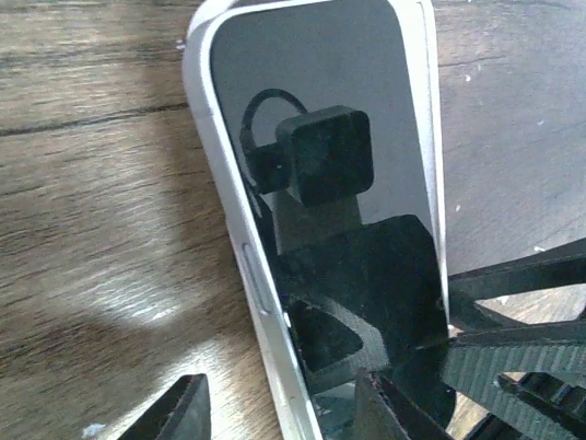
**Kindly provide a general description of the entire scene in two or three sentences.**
A device with a glossy dark face and a silver edge lies on a wooden surface with visible grain. Black gripper fingers with ridged surfaces extend in from the lower part and right side of the image. Dark shapes, including a boxy one with a looped cable, are reflected in the glossy face.

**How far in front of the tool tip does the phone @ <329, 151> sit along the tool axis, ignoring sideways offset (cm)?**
3.1 centimeters

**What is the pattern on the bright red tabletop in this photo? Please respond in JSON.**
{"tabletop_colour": "brown to grey, not bright red", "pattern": "wood grain"}

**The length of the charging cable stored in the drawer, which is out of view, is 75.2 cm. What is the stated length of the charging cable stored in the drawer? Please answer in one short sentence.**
The charging cable is stated to be 75.2 cm long.

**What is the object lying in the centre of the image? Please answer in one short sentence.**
It appears to be a smartphone with a dark, reflective screen.

